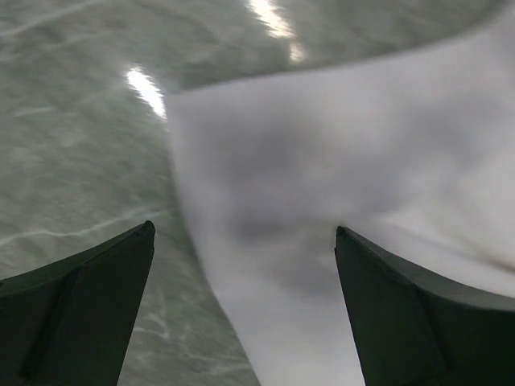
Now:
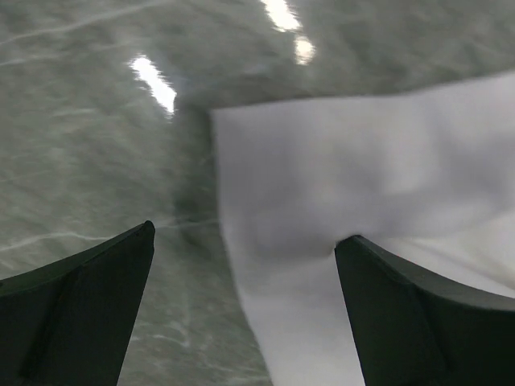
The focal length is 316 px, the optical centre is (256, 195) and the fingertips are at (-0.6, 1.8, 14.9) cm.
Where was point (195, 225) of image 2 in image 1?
[158, 214]
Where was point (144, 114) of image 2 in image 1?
[99, 109]
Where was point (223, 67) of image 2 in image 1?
[168, 58]
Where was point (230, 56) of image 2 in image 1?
[173, 46]
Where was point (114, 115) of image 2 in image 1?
[70, 112]
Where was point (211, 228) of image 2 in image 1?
[174, 217]
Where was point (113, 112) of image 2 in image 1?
[68, 109]
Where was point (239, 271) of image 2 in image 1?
[208, 258]
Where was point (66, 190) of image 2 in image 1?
[33, 188]
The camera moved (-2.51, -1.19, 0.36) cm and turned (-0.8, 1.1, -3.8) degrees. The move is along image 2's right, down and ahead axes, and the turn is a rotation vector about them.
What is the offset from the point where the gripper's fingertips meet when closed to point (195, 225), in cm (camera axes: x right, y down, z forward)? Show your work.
Same point in image 1: (158, 214)
Lens distortion: small
Without the rotation = (158, 214) rotated by (0.8, -1.1, 3.8) degrees = (150, 203)
Parallax in x = 150 - 195 = -45 px
Pixels from centre = 150 - 256 = -106 px
Depth = (focal length × move right - pixels from centre × move ahead) / parallax = (316 × (-2.51) - (-106) × 0.36) / (-45) = (-793.16 - (-38.16)) / (-45) = -755 / (-45) = 16.8 cm
Right of the camera = (x - centre x) × depth / focal length = (195 - 256) × 16.8 / 316 = -3.2 cm
Down from the camera = (y - centre y) × depth / focal length = (225 - 195) × 16.8 / 316 = 1.6 cm
From the fingertips = (right, down, depth) - fingertips = (-3.2, 1.6, 16.8) - (-0.6, 1.8, 14.9) = (-2.6, -0.2, 1.9) cm
Between the fingers? maybe
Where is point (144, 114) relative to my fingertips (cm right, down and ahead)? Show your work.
Same point in image 1: (99, 109)
Lens distortion: small
Without the rotation = (99, 109) rotated by (0.8, -1.1, 3.8) degrees = (97, 93)
Parallax in x = 97 - 144 = -47 px
Pixels from centre = 97 - 256 = -159 px
Depth = (focal length × move right - pixels from centre × move ahead) / parallax = (316 × (-2.51) - (-159) × 0.36) / (-47) = (-793.16 - (-57.24)) / (-47) = -735.92 / (-47) = 15.7 cm
Right of the camera = (x - centre x) × depth / focal length = (144 - 256) × 15.7 / 316 = -5.6 cm
Down from the camera = (y - centre y) × depth / focal length = (114 - 195) × 15.7 / 316 = -4.0 cm
From the fingertips = (right, down, depth) - fingertips = (-5.6, -4.0, 15.7) - (-0.6, 1.8, 14.9) = (-5.0, -5.8, 0.8) cm
Between the fingers? no
